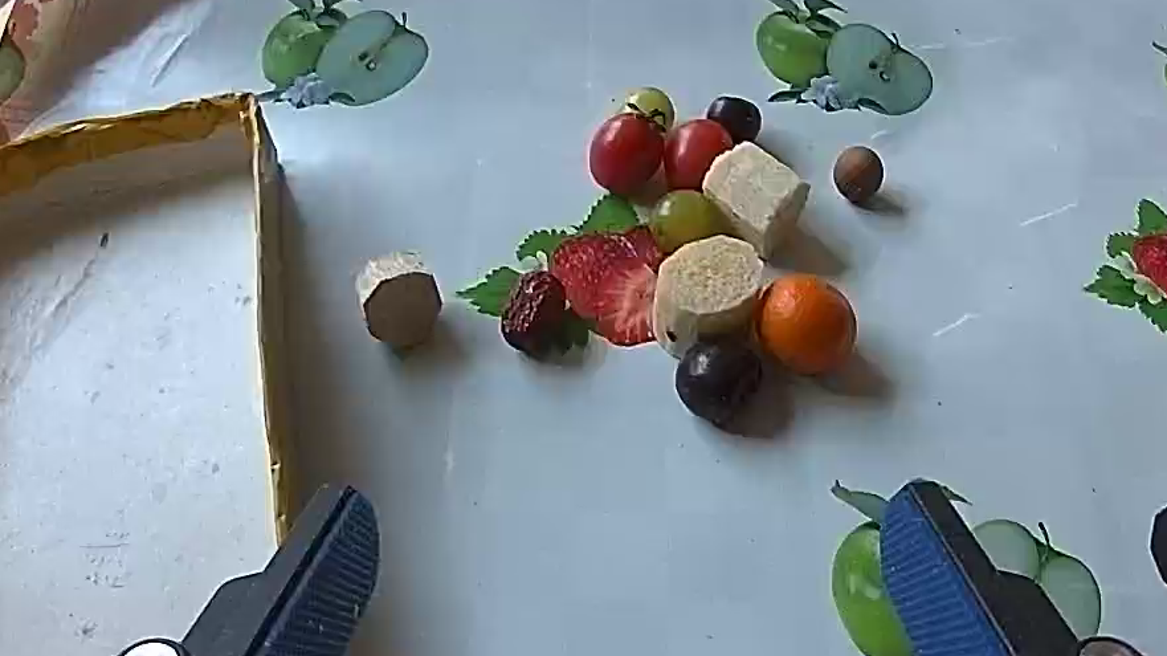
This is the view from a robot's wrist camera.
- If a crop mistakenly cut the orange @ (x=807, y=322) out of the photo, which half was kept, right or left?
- left
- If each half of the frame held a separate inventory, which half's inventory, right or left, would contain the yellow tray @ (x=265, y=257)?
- left
